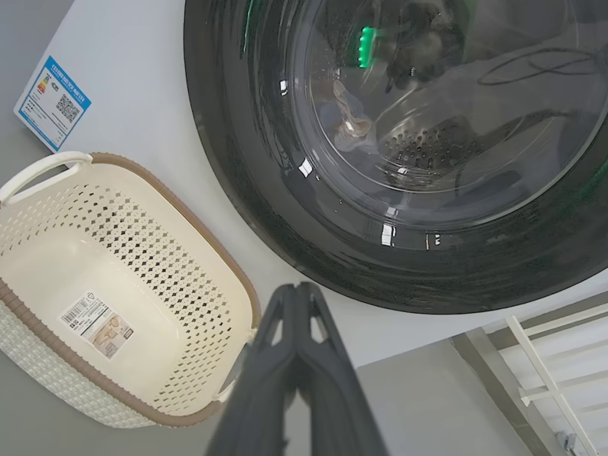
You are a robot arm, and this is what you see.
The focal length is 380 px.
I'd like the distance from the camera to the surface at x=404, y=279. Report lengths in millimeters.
410

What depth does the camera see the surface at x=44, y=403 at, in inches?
14.7

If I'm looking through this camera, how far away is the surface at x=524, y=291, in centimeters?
37.5

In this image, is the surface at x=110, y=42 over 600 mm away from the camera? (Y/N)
N

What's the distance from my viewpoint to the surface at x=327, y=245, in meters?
0.411

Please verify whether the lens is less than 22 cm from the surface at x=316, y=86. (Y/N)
N

